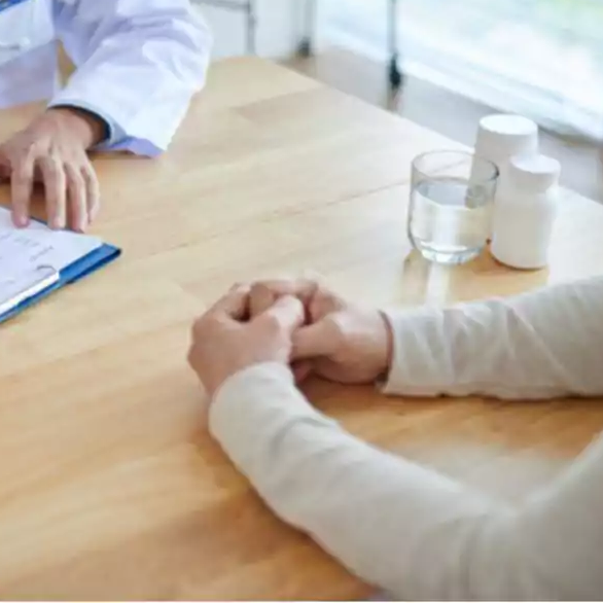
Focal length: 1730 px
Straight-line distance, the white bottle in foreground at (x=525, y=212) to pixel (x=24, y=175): 0.43 m.
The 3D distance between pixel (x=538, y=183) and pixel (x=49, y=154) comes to 0.43 m.
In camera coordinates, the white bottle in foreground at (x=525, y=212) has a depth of 1.40 m.
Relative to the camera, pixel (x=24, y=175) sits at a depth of 1.53 m.
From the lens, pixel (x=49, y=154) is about 1.55 m away.
